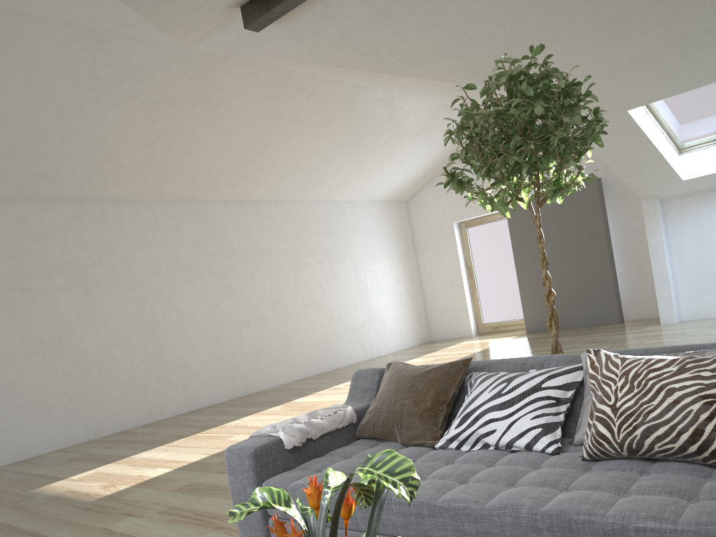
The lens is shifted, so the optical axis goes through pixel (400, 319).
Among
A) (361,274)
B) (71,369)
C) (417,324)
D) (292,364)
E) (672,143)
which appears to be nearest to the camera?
(71,369)

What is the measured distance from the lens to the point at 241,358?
8.78 metres

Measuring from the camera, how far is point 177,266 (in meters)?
8.17

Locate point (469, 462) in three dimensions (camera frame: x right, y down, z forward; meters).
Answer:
(0.24, 0.51, 2.21)

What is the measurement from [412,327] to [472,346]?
2104 millimetres

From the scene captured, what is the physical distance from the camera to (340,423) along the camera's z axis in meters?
2.80

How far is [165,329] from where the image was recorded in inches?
313

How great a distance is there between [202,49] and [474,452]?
17.1 feet

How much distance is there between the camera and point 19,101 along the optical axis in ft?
18.3

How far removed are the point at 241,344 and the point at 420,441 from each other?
6688mm

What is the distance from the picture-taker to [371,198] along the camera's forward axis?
11.1m

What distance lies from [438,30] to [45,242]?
4.87 meters

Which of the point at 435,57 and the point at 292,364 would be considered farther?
the point at 292,364

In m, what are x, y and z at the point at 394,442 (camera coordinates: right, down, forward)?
(-0.03, 0.53, 2.68)

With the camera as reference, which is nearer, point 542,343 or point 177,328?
point 177,328

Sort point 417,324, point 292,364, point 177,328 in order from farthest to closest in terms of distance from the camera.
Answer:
point 417,324 → point 292,364 → point 177,328

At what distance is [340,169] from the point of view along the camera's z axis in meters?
9.58

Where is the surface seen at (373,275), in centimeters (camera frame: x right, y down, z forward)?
(-50, -80, 1109)

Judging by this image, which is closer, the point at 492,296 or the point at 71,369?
the point at 71,369

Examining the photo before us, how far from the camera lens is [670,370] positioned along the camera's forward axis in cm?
185

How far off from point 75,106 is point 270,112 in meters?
2.20

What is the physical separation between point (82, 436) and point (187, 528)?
14.7ft

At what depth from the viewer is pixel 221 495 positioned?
385cm
